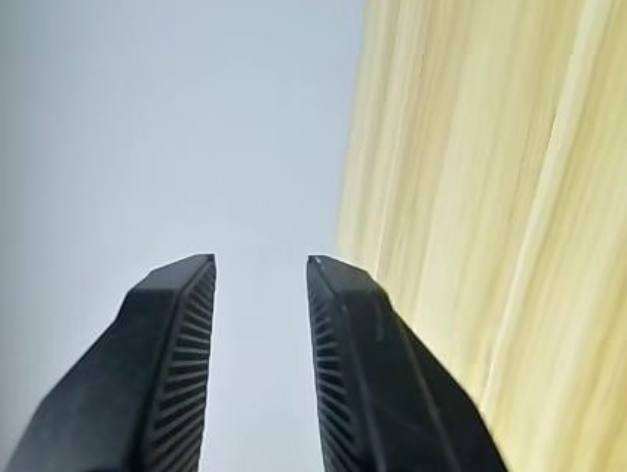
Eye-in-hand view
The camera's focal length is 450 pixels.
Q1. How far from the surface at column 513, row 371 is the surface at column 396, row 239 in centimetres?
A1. 26.8 cm.

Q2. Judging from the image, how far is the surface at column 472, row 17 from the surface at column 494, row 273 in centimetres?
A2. 22.1 cm.

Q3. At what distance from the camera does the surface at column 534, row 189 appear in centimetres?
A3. 28.8 cm.

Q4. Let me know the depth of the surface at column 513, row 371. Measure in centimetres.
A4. 29.2 cm.

